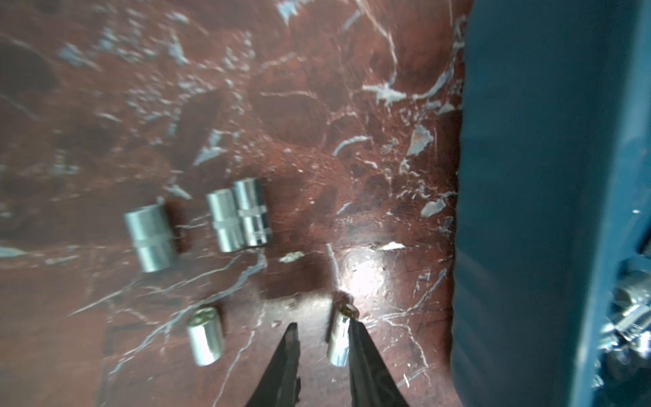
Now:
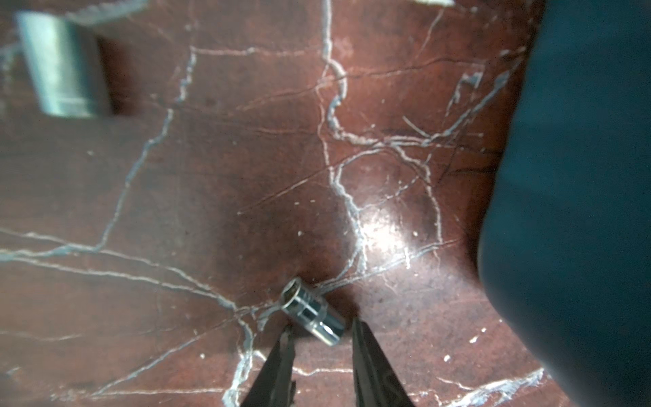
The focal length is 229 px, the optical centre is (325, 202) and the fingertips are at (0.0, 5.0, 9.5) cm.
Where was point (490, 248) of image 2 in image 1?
[458, 374]
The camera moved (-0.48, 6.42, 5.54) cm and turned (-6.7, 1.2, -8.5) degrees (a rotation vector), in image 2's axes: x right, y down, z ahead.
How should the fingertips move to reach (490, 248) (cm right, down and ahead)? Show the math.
Same point in image 1: (458, 374)
Lens distortion: small, but non-square pixels can throw off triangulation
Estimated depth: about 7.6 cm
Right of the camera = (x - centre x) * depth / focal length = (490 - 325) * 7.6 / 229 = 5.5 cm
Down from the camera = (y - centre y) * depth / focal length = (248 - 202) * 7.6 / 229 = 1.5 cm
From the fingertips = (right, down, depth) - fingertips = (5.5, 1.5, 7.6) - (0.0, 5.0, 9.5) = (5.5, -3.5, -1.9) cm
Between the fingers? no
